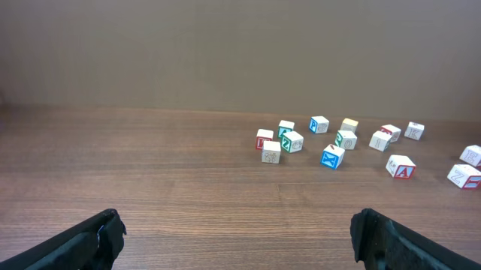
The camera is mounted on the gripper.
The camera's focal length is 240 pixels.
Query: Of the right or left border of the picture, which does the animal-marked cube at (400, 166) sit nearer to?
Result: right
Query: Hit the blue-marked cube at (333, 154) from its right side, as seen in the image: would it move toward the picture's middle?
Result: yes
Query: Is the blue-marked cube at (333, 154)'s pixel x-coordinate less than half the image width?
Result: no
